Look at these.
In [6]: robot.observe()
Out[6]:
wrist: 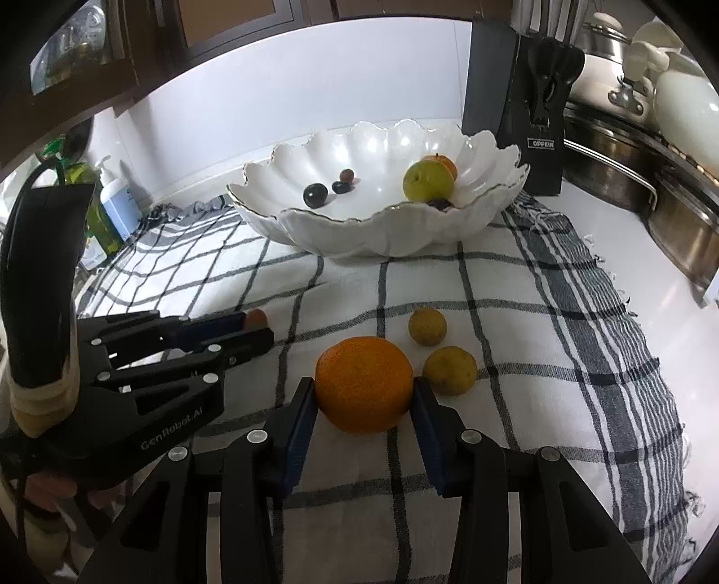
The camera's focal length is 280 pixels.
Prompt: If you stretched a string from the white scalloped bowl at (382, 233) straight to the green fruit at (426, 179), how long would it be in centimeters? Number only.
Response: 10.3

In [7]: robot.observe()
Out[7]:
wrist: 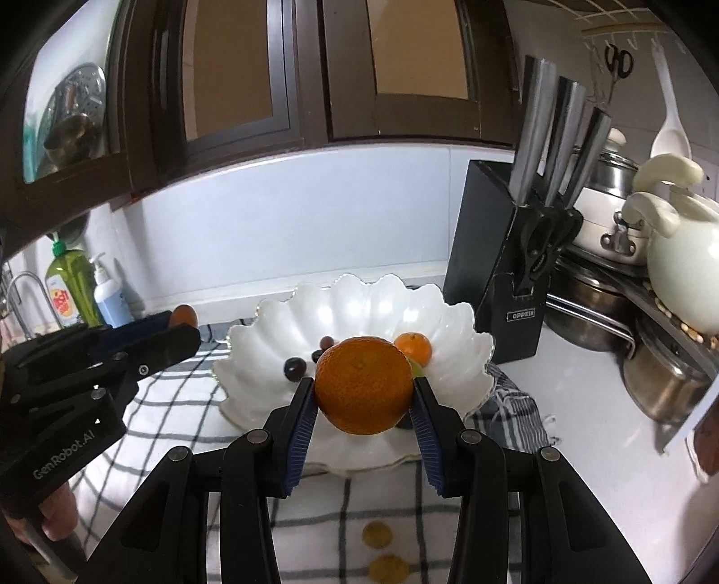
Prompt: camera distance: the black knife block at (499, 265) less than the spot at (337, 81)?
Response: Yes.

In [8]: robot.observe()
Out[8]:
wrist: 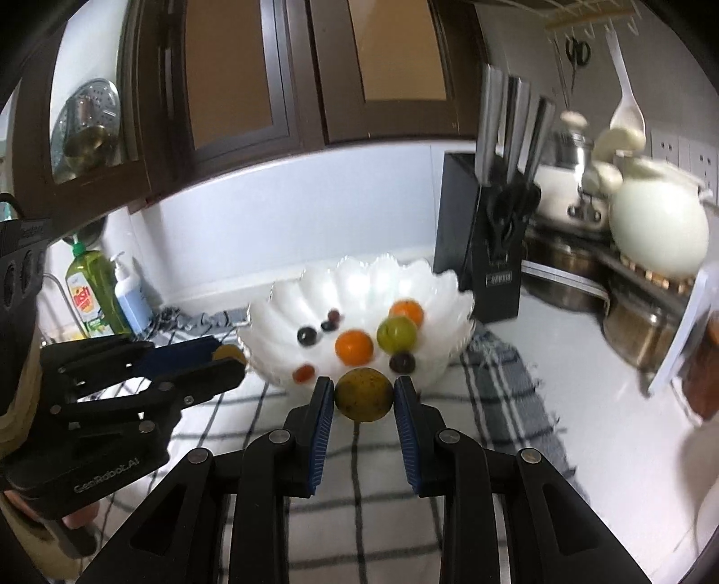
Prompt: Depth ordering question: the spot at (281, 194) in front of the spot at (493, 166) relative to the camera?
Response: No.

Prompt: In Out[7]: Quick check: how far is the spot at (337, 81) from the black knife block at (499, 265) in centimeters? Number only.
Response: 37.4

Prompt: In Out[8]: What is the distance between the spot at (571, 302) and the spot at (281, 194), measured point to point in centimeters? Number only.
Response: 51.1

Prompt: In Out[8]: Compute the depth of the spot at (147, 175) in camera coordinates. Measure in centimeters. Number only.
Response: 34.3

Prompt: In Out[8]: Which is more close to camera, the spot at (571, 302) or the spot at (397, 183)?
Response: spot at (571, 302)

